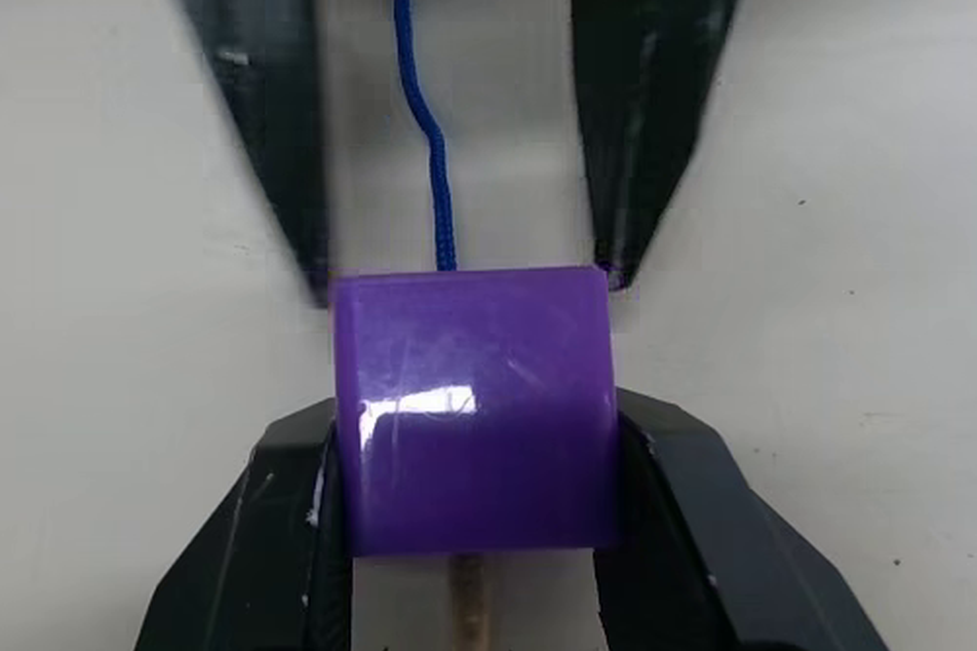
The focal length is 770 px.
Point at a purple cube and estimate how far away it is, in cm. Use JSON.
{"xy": [476, 410], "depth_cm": 7.9}
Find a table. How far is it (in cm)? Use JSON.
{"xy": [59, 153], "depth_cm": 11.8}
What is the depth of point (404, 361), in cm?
8.1
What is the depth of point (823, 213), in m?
0.109
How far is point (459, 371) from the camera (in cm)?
8.0
